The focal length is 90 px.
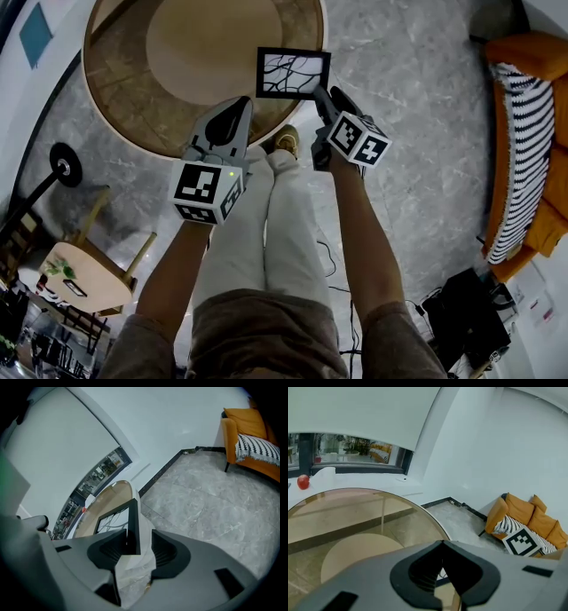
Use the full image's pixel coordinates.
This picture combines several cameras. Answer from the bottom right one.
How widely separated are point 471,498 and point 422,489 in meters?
1.09

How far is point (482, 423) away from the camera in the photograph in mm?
1100

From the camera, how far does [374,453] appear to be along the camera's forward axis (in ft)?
8.86

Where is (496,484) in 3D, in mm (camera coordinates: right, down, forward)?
(1162, -246, 1289)

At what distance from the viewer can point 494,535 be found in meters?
0.89

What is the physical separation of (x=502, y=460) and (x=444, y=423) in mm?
1196

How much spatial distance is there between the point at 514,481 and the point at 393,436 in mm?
1780

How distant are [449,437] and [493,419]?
123.4 centimetres

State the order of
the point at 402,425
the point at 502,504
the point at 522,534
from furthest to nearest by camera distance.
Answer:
the point at 502,504 > the point at 402,425 > the point at 522,534

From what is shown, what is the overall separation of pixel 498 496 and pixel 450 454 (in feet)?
3.66

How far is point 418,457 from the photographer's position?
88.4 cm

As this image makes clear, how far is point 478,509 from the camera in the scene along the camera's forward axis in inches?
61.96

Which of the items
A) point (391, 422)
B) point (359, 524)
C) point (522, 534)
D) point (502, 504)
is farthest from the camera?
point (502, 504)

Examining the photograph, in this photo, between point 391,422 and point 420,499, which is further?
point 420,499

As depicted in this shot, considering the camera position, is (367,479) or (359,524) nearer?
(359,524)

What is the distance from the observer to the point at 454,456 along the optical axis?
1.08 m

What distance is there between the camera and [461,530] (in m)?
1.10

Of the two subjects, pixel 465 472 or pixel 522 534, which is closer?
pixel 522 534

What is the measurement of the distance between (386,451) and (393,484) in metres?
2.30

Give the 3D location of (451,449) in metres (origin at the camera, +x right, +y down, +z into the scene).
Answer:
(0.262, -0.580, 0.961)

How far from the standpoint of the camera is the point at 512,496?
103.8cm

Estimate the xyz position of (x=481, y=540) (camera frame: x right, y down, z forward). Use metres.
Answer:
(0.681, 0.550, 0.998)

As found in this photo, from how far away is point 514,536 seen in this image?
0.439 ft
